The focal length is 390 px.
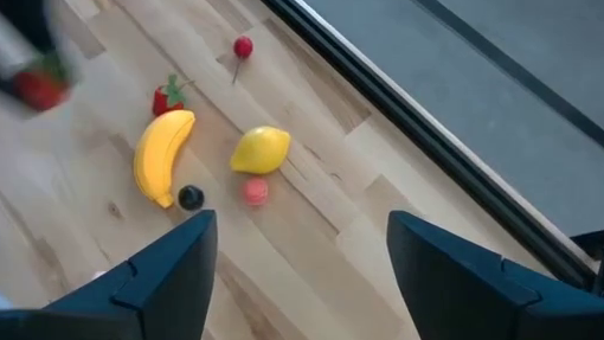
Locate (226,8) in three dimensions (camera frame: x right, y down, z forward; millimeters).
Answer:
(-91, -194, 455)

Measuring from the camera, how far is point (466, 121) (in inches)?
59.36

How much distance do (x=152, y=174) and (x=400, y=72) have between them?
137.8 cm

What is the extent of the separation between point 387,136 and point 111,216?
286mm

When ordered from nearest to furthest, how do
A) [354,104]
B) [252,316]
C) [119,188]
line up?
1. [252,316]
2. [119,188]
3. [354,104]

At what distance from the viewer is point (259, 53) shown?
436 millimetres

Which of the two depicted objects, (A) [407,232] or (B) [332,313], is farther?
(B) [332,313]

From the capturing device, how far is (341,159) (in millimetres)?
400

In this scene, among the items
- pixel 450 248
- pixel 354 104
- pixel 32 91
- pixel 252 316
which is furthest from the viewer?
pixel 354 104

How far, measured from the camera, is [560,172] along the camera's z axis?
1.478 metres

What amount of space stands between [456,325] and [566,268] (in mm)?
368

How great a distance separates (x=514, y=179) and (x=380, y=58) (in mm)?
672

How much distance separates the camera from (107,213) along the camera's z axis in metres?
0.348

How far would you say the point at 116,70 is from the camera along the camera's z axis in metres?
0.405

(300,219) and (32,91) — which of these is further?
(300,219)

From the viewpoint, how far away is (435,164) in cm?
41.1

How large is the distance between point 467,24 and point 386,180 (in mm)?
1582

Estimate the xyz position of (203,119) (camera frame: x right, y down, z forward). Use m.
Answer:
(-0.104, -0.053, 0.397)

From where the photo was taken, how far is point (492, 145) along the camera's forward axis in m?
1.484

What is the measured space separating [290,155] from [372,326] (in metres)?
0.175

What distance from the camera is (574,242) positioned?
1.337ft

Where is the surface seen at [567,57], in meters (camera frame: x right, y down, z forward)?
(1.134, -0.482, 1.701)
